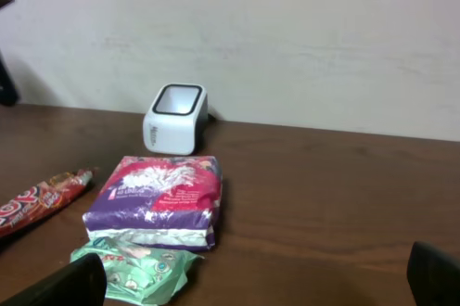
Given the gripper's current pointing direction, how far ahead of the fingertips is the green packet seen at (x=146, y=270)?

12.2 cm

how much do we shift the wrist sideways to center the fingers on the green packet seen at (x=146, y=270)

left 8.8 cm

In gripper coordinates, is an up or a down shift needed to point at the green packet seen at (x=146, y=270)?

down

